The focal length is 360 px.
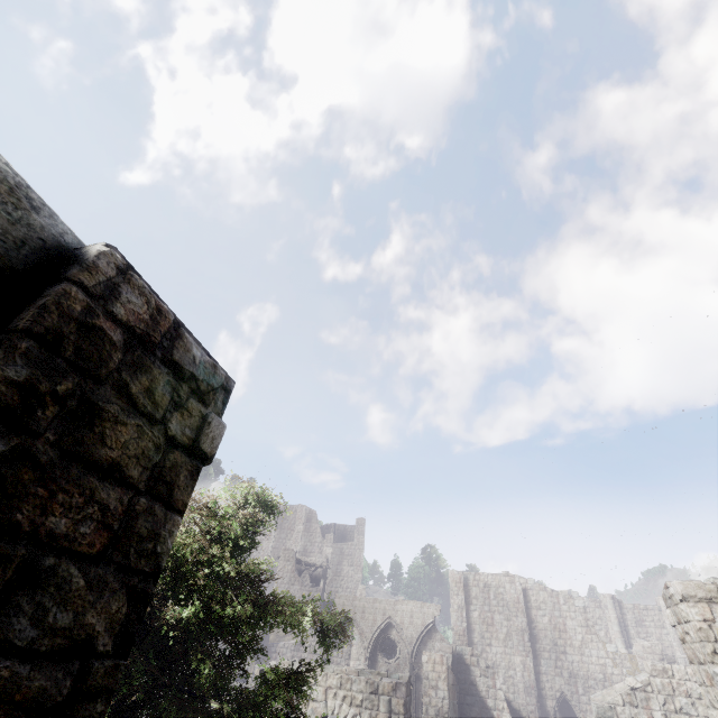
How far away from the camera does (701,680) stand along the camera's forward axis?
7.93 meters

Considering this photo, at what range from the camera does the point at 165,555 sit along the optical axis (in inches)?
79.0

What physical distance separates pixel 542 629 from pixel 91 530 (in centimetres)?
3985

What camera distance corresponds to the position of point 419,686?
30.5 meters

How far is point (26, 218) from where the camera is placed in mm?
1734

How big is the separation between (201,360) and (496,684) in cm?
2949

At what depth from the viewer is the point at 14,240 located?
1.68m

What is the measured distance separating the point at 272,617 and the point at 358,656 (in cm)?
3377

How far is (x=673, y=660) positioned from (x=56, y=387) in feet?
138

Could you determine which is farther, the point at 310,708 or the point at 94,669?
the point at 310,708

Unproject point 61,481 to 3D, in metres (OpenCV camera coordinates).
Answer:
(-1.27, 0.53, 1.54)

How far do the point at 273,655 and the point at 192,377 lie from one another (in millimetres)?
40889

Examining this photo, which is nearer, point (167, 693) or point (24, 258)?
point (24, 258)

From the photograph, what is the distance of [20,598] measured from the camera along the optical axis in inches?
53.6

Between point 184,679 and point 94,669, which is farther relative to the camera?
point 184,679

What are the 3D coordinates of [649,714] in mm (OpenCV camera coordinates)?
(10615, 12997, 13141)

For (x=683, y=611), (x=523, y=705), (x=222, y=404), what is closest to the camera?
(x=222, y=404)

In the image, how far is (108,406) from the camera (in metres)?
1.77

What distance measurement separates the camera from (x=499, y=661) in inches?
1178

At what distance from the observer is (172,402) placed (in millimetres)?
2168

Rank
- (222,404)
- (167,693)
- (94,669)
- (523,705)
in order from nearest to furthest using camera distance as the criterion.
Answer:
(94,669) → (222,404) → (167,693) → (523,705)

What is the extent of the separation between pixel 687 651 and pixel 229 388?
1223 centimetres

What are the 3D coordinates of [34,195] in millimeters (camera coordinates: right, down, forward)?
(-1605, -807, 1774)
